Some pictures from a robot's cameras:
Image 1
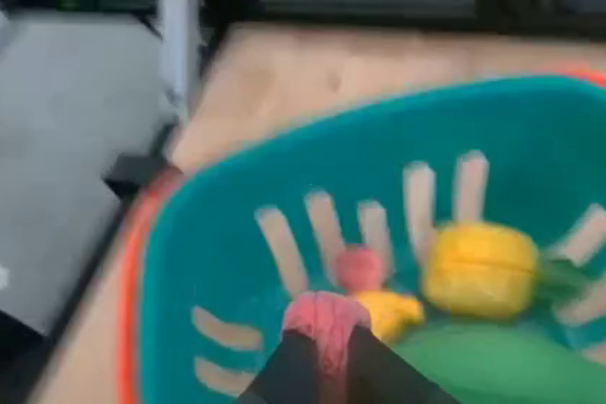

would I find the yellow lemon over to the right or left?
right
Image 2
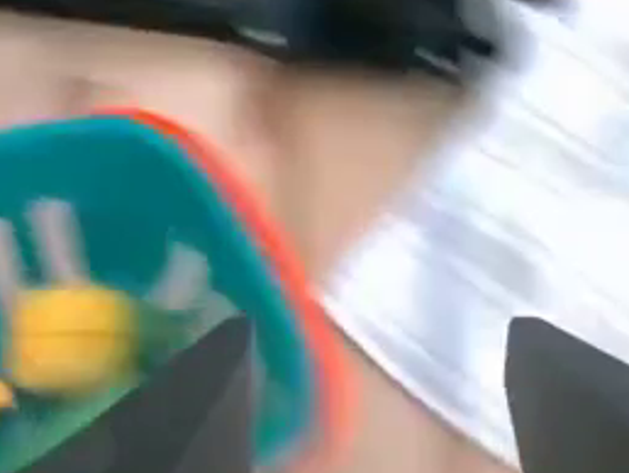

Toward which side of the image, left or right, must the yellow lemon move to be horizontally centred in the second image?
right
